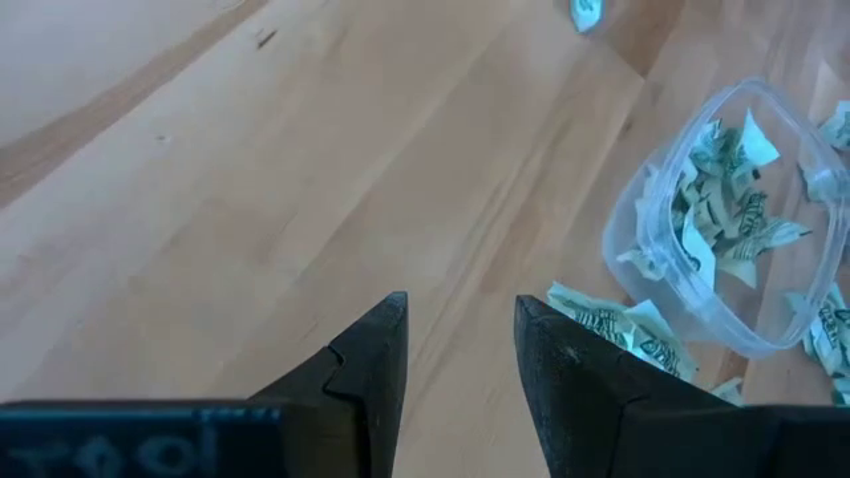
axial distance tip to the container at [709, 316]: 0.058 metres
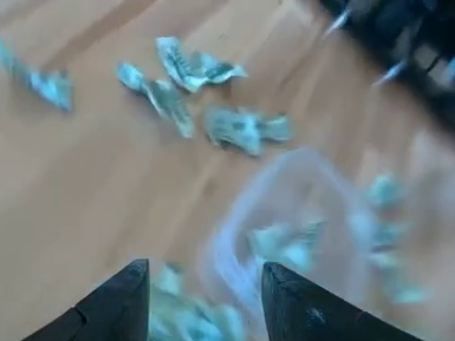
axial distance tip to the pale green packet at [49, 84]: 0.174 metres
